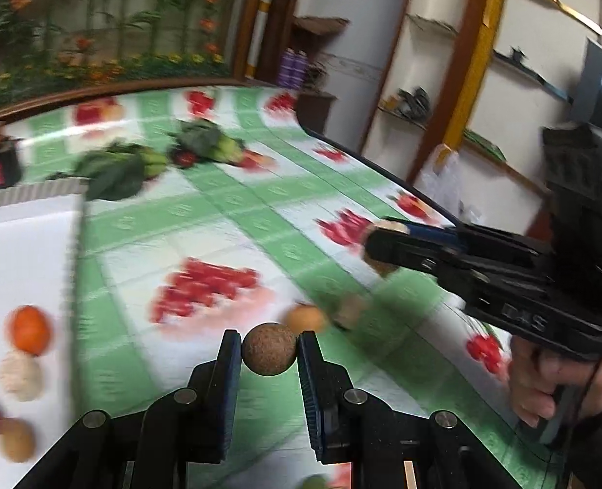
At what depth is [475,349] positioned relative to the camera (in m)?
0.248

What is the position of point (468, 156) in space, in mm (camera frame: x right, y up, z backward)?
(800, 426, -1224)

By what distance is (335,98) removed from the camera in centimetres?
166.9

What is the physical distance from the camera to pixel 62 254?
0.651ft

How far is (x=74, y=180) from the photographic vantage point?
0.751ft

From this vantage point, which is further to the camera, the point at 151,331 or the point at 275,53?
the point at 275,53

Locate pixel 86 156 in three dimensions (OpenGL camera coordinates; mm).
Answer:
(-238, 107, -268)

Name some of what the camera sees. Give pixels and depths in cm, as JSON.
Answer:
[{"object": "tan round fruit", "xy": [307, 319], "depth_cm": 19.7}, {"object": "small round brown fruit", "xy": [269, 350], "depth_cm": 11.2}]

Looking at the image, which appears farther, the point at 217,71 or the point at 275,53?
the point at 275,53

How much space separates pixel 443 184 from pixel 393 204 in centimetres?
81.0

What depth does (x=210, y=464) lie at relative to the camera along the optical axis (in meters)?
0.123

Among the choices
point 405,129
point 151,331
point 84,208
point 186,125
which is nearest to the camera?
point 151,331

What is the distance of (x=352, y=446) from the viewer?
6.5cm

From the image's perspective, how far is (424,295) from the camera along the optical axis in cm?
29.4

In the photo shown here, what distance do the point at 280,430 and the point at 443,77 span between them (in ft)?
5.122

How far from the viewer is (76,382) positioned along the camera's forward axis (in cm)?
12.9

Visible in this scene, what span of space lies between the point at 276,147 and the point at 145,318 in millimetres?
421

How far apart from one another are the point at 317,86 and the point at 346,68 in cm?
21.0
